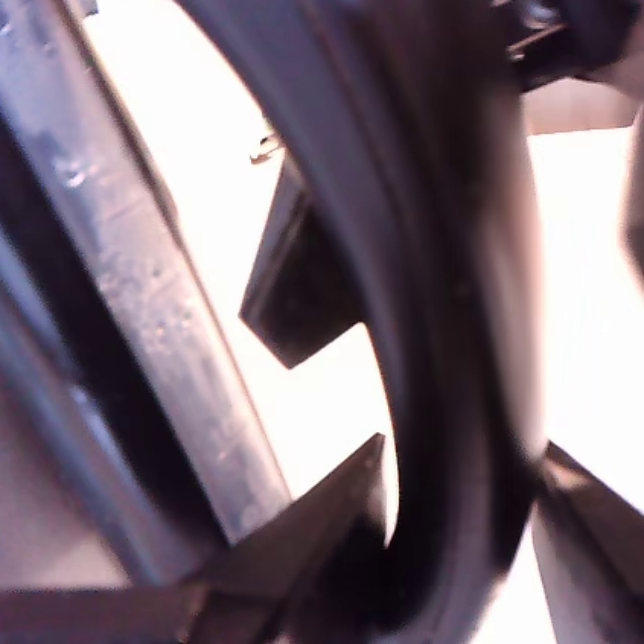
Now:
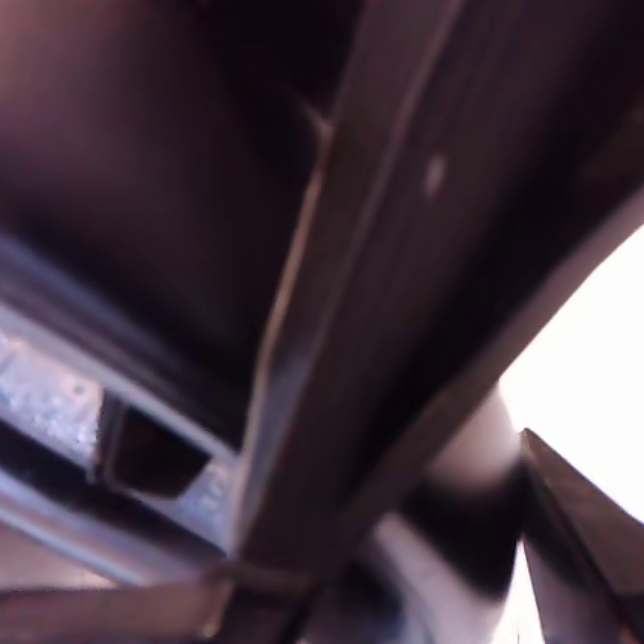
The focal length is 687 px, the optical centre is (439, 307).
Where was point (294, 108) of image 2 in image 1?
moved
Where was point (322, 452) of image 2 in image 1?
on the gripper
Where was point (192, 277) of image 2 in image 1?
moved
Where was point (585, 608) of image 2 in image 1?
on the gripper
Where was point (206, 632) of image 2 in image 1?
on the gripper
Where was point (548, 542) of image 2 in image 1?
on the gripper
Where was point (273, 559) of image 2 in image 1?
on the gripper
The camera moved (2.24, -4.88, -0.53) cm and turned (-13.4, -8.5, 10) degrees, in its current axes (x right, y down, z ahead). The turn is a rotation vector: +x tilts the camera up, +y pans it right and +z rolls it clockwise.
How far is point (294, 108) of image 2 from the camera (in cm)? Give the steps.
In image 1: it moved, so can't triangulate
Depth by eye ≈ 7.9 cm
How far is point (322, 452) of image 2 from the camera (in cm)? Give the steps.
In image 1: it moves with the camera, so can't triangulate
Depth by eye ≈ 6.4 cm
